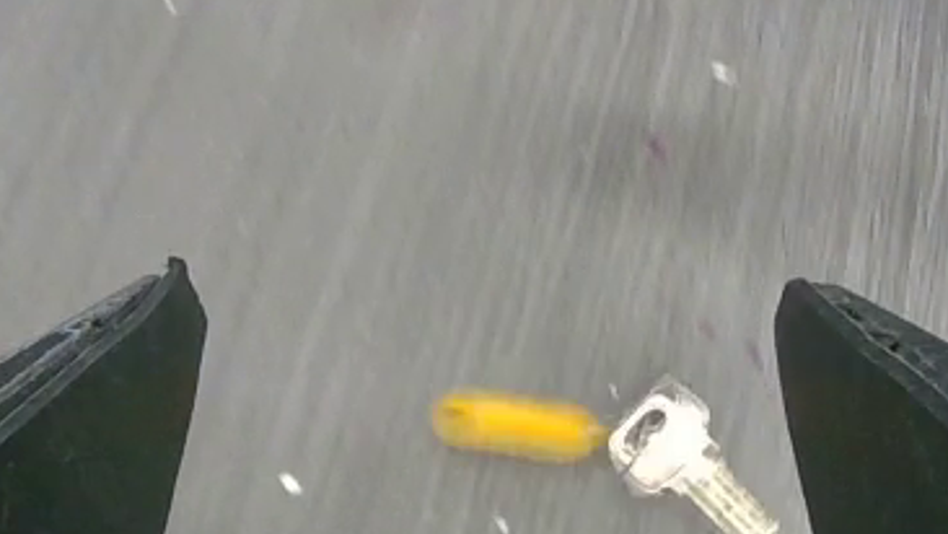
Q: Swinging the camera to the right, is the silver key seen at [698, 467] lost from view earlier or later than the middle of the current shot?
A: later
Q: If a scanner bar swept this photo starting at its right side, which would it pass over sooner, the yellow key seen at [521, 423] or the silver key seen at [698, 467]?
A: the silver key
